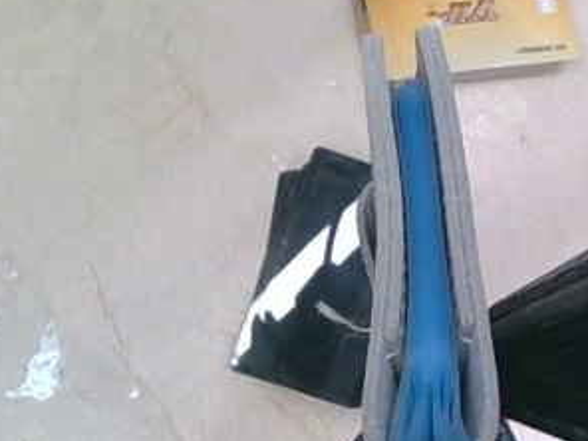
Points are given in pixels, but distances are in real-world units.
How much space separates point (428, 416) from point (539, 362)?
41mm

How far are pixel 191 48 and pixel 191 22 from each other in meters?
0.011

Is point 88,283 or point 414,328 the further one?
point 88,283

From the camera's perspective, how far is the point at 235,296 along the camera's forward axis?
0.365 m

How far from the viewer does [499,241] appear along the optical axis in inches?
14.86

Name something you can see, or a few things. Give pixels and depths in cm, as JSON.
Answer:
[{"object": "orange credit card", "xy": [465, 8], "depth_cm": 38.3}]

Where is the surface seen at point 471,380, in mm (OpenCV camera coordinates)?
(20, 18, 94)

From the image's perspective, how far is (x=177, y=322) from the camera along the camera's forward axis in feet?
1.184

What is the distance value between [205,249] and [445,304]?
0.273 meters

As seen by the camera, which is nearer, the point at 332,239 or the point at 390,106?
the point at 390,106

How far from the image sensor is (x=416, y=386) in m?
0.094

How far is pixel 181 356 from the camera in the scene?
359 millimetres

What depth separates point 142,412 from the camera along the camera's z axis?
0.353 metres

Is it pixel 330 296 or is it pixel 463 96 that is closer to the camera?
pixel 330 296

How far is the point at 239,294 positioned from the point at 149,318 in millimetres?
36

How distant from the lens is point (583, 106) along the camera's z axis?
0.393 meters

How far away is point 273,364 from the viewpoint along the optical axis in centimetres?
34.6

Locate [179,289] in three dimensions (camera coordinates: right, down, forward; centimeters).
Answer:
(-4.4, 2.8, 36.4)
